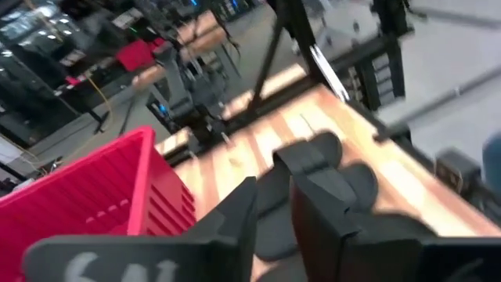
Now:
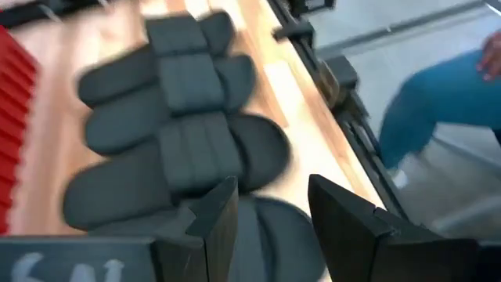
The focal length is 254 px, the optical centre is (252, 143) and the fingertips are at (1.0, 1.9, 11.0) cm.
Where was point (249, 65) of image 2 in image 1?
[368, 171]
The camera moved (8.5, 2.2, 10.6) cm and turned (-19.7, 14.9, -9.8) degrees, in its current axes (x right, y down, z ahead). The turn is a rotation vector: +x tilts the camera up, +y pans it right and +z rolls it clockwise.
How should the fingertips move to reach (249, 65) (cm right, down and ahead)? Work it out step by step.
Match in image 1: (368, 171)
Lens distortion: small
With the camera's turn undone = (368, 171) rotated by (19.7, -14.9, 9.8) degrees = (297, 97)
Disparity in x = 297 - 249 = 48 px
Pixels from centre = 297 - 252 = 45 px
Depth = (focal length * move right - pixels from centre * move ahead) / disparity = (254 * 8.5 - 45 * 10.6) / 48 = (2159 - 477) / 48 = 1682 / 48 = 35.0 cm
Right of the camera = (x - centre x) * depth / focal length = (249 - 252) * 35.0 / 254 = -0.4 cm
Down from the camera = (y - centre y) * depth / focal length = (65 - 143) * 35.0 / 254 = -10.7 cm
Offset = (right, down, depth) - fingertips = (-0.4, -10.7, 35.0) - (1.0, 1.9, 11.0) = (-1.4, -12.6, 24.0) cm
Would the fingertips close on that exact spot? no
